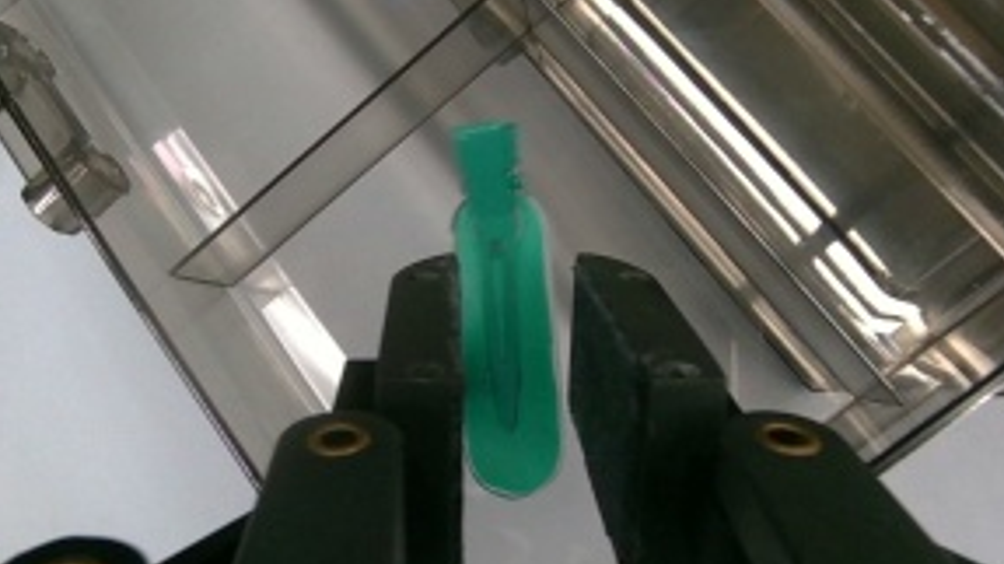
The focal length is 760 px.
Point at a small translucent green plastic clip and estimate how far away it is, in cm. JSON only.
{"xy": [512, 404], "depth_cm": 9.5}
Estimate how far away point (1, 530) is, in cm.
19.8
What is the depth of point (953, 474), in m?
0.162
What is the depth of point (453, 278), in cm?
9.7
